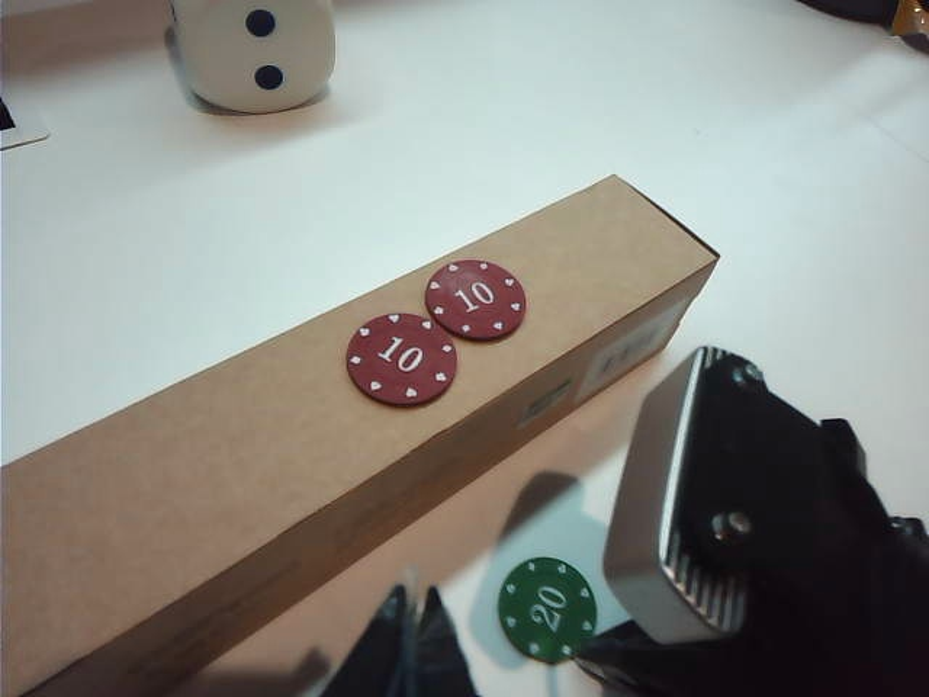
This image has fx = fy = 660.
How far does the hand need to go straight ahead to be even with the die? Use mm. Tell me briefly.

About 333 mm along the axis.

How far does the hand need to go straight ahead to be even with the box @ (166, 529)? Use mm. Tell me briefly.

About 74 mm along the axis.

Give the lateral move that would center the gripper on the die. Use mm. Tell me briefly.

Maybe 114 mm left.

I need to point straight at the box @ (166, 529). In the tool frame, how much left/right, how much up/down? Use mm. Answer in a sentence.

Go 79 mm left and 56 mm down.

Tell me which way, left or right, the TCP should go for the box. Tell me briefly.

Left, that's it.

